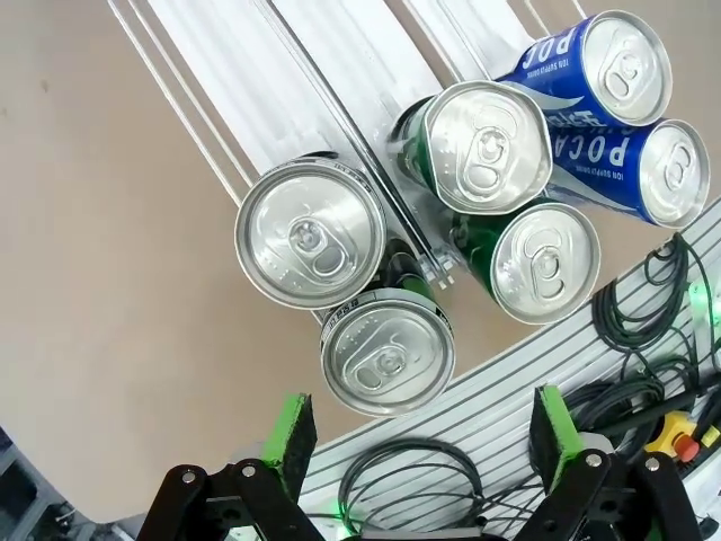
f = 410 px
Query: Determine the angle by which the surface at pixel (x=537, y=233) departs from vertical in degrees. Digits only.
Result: 86
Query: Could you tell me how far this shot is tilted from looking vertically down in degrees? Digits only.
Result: 17
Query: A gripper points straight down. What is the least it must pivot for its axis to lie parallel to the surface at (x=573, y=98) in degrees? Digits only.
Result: 1
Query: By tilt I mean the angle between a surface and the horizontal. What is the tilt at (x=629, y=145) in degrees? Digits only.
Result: 85
